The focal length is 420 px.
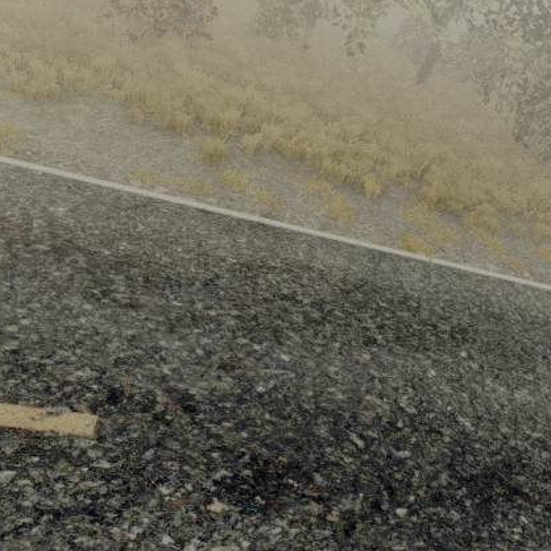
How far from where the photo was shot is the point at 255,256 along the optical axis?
18.3 feet

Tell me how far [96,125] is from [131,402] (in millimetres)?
5734

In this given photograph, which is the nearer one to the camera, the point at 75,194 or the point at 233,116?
the point at 75,194

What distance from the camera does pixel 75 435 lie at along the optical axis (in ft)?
10.6

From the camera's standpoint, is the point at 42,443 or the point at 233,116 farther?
the point at 233,116

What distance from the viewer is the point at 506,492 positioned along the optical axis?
387 cm

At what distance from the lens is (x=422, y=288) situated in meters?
6.12

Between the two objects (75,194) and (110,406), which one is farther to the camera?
(75,194)

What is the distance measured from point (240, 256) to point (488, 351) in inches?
135

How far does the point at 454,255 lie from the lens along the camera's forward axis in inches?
297

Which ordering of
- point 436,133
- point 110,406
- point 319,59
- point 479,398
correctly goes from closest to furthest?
point 110,406 < point 479,398 < point 436,133 < point 319,59

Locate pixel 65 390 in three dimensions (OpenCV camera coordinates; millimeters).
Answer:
(-1695, 929, 3477)

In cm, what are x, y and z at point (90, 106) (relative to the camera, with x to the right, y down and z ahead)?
(-347, -319, 799)

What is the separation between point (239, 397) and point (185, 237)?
2412mm

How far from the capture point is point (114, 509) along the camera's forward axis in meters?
2.95

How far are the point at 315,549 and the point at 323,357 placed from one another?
5.93ft

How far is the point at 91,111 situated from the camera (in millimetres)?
7835

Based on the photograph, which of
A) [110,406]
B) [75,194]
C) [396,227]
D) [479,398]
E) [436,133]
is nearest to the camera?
[110,406]

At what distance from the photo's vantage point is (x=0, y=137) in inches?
252

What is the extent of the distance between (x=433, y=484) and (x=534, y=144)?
1512 cm

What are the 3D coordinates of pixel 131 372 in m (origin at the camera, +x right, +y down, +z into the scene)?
(-1.26, 0.85, 3.76)

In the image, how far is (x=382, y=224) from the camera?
7.69m

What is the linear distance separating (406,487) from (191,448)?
6.14ft
